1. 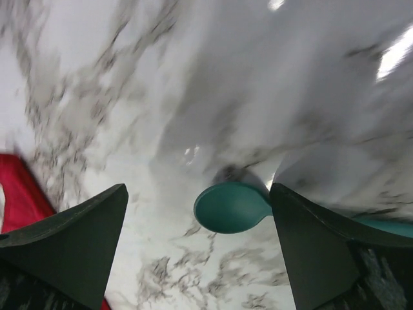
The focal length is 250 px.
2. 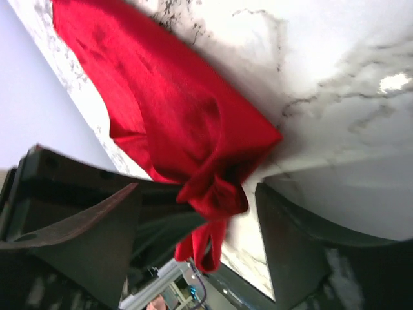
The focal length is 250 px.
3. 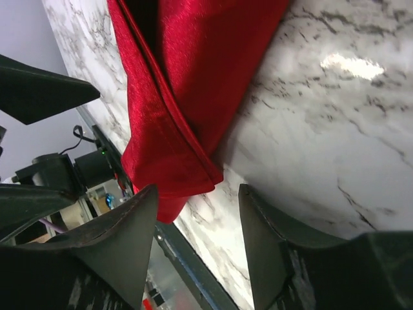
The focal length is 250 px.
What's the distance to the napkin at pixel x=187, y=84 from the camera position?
0.100 metres
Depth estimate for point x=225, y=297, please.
0.266 metres
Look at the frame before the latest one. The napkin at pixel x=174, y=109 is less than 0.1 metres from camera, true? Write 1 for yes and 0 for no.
0
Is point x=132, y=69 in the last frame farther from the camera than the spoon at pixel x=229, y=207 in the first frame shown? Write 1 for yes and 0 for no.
0
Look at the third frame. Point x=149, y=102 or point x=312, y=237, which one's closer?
point x=312, y=237
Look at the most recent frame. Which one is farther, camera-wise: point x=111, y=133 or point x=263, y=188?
point x=111, y=133
